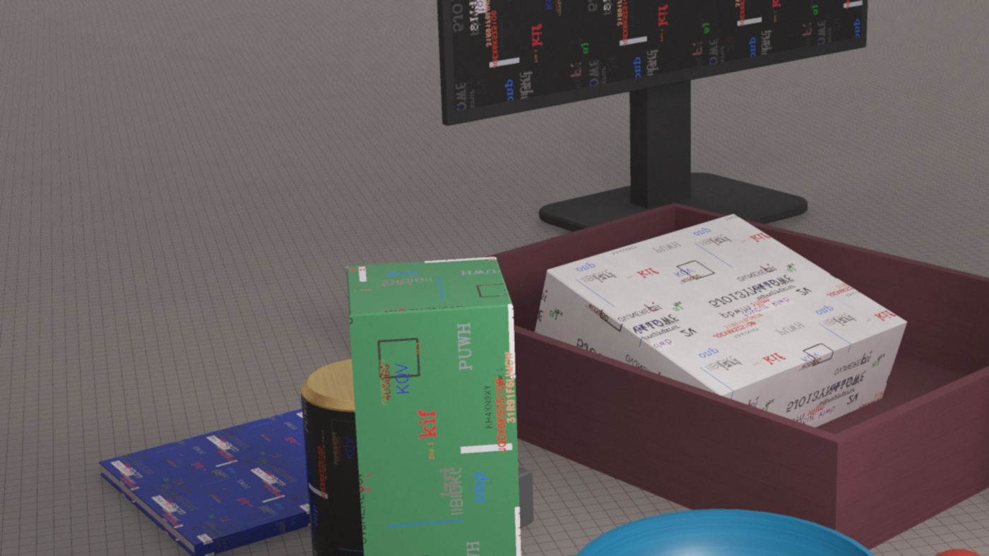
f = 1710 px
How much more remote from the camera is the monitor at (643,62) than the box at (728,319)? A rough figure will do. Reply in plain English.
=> The range offset of the monitor at (643,62) beyond the box at (728,319) is 0.5 m.
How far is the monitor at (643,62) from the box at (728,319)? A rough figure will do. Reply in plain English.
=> The Euclidean distance from the monitor at (643,62) to the box at (728,319) measures 0.5 m.
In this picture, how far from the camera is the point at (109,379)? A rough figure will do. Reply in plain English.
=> From where the picture was taken, the point at (109,379) is about 1.3 m away.
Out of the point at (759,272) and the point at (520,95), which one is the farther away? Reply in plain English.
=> Comparing the point at (759,272) with the point at (520,95), the object at greater depth is the point at (520,95).
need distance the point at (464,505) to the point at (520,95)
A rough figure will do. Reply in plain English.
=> As the crow flies, the point at (464,505) to the point at (520,95) is 0.8 m.
